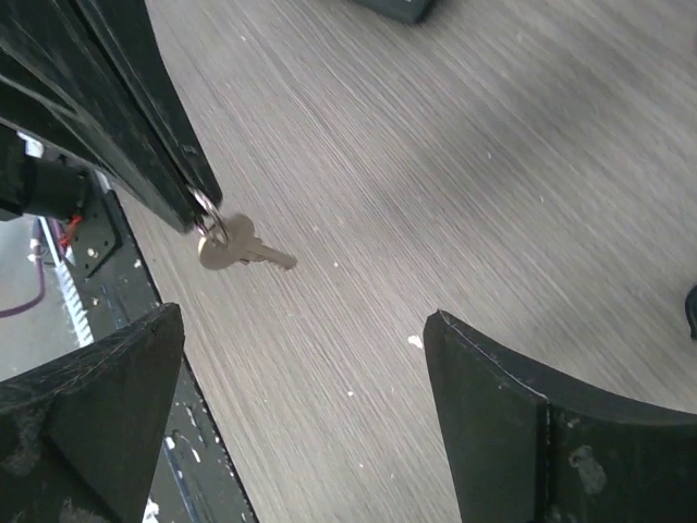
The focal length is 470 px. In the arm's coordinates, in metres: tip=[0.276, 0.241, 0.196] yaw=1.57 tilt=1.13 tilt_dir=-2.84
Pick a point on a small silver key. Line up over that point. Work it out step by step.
Small silver key: pixel (244, 250)
Spot straight below the gripper: (458, 329)
Error right in the picture ≈ -0.012 m
Error up in the picture ≈ 0.020 m
Picture right, in the arm's axes = (cos(yaw), sin(yaw)) = (cos(1.57), sin(1.57)) = (0.001, 1.000)
Picture up, in the arm's axes = (-sin(yaw), cos(yaw)) = (-1.000, 0.001)
Move = error right × picture right + error up × picture up = -0.012 × (0.001, 1.000) + 0.020 × (-1.000, 0.001) = (-0.020, -0.012) m
New position = tip + move = (0.276, 0.241) + (-0.020, -0.012) = (0.256, 0.229) m
Distance to move = √((-0.020)² + (-0.012)²) = 0.023 m
Lined up already (within 0.02 m)? 0.023 ≥ 0.02, so no
